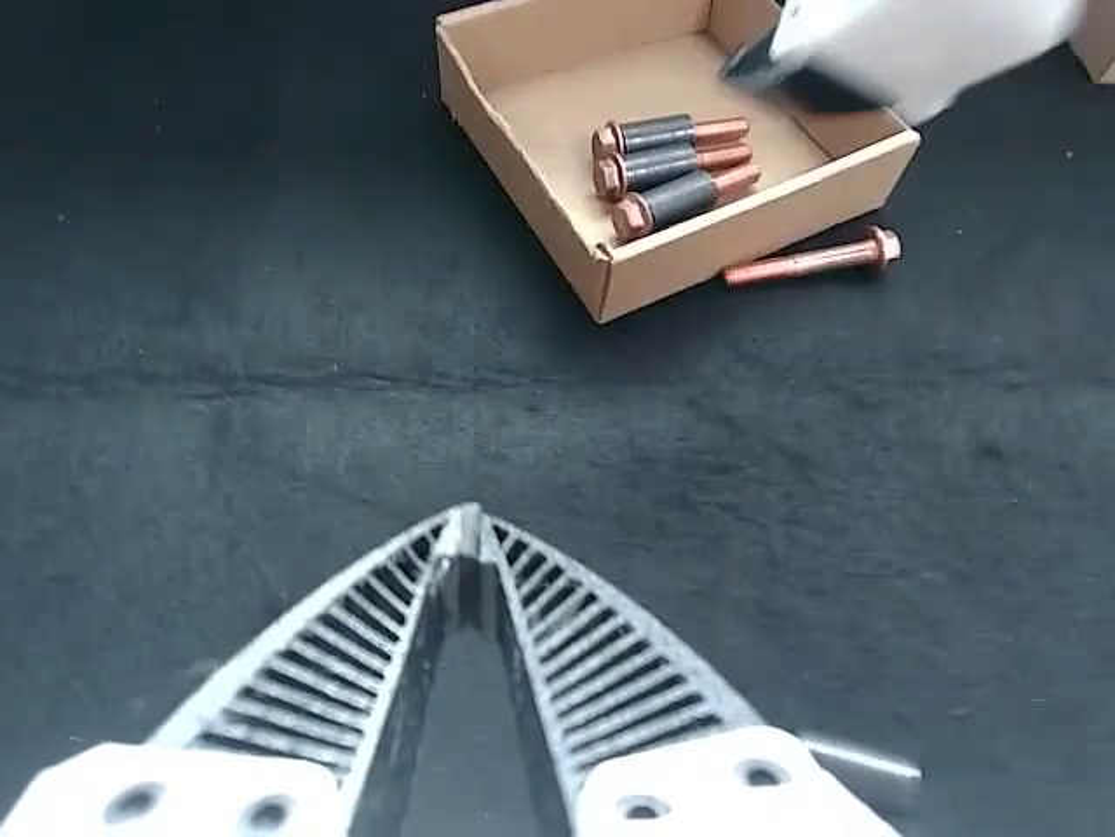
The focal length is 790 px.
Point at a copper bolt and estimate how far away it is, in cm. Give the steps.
Position in the image: (880, 248)
Edge pixels: (745, 263), (899, 244)
Apparent size = √((899 - 745)² + (263 - 244)²) = 155 px
Actual size ≈ 6.4 cm
Depth = focal length · actual size / apparent size = 790 · 6.4 / 155 = 32.6 cm
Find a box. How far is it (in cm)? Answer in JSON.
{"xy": [535, 70], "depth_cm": 34.8}
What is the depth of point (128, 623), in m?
0.23
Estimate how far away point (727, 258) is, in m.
0.31
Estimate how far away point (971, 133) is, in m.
0.39
